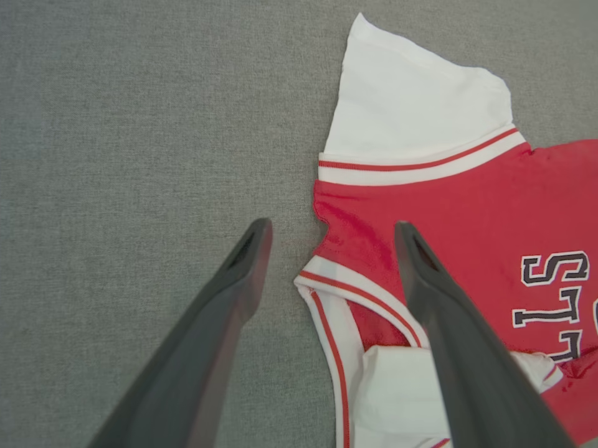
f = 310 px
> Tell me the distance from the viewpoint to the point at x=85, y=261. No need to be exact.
Roughly 7 in.
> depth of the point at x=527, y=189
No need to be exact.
Looks like 8 in.
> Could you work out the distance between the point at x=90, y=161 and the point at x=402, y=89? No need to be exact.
roughly 8 in
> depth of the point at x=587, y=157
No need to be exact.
Approximately 9 in.
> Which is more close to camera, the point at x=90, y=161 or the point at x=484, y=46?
Going with the point at x=90, y=161.
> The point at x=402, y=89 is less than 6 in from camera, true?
no
